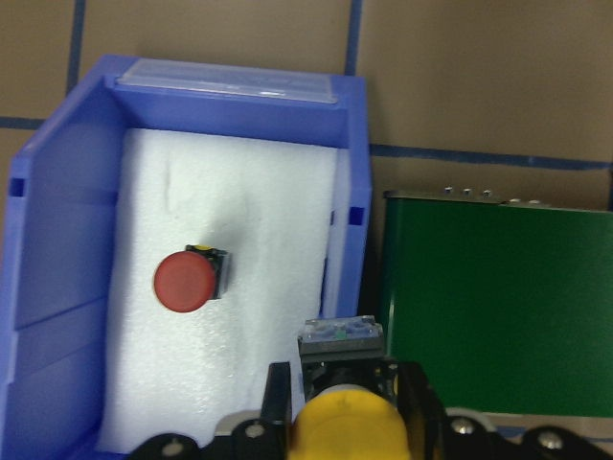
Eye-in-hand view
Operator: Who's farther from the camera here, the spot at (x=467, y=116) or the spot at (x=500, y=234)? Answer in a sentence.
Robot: Of the spot at (x=467, y=116) and the spot at (x=500, y=234), the one sitting further away is the spot at (x=467, y=116).
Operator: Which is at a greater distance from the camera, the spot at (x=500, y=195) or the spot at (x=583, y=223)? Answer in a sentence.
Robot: Checking the spot at (x=500, y=195) against the spot at (x=583, y=223), the farther from the camera turns out to be the spot at (x=500, y=195).
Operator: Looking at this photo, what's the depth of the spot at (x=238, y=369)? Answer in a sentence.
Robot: From the lens, the spot at (x=238, y=369) is about 35.2 centimeters away.
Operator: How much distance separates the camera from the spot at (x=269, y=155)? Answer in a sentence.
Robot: The range from the camera to the spot at (x=269, y=155) is 35.4 centimeters.
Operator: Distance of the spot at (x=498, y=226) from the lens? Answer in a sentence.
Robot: The spot at (x=498, y=226) appears at a camera distance of 31.7 centimeters.
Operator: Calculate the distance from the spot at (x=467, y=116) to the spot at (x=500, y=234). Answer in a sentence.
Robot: Going straight from the spot at (x=467, y=116) to the spot at (x=500, y=234) covers 12.1 centimeters.
